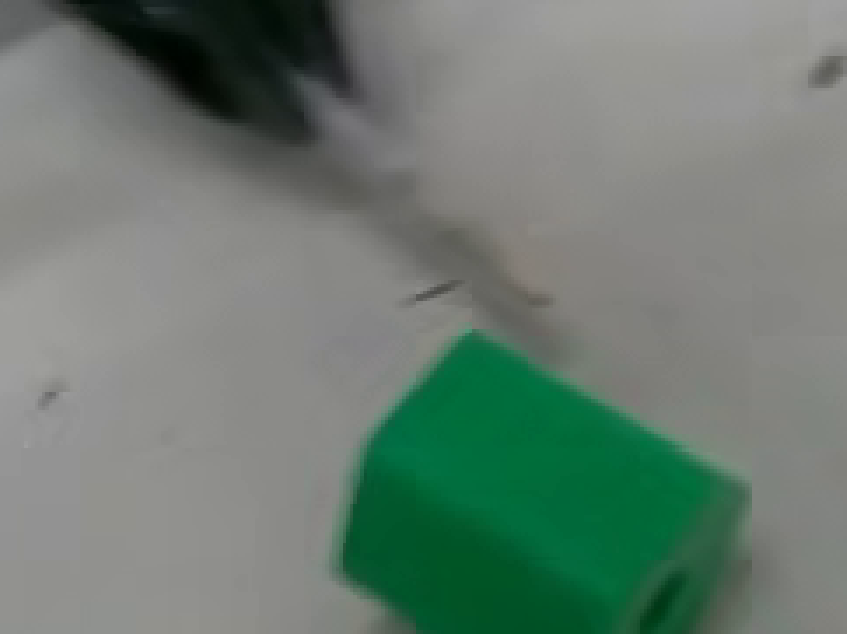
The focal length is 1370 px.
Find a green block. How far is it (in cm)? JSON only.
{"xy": [551, 541], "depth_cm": 11.9}
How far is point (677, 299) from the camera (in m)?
0.159
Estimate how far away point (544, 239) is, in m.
0.168
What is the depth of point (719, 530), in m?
0.125
